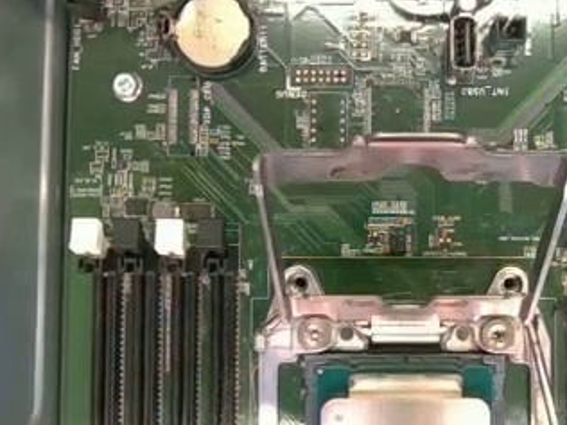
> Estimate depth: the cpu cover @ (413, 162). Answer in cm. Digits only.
18
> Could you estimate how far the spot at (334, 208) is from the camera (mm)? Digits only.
188
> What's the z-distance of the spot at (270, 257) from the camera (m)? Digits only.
0.19
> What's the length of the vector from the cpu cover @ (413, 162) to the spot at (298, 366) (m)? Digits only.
0.06
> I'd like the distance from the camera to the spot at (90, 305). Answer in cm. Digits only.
19
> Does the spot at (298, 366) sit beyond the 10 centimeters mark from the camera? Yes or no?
Yes
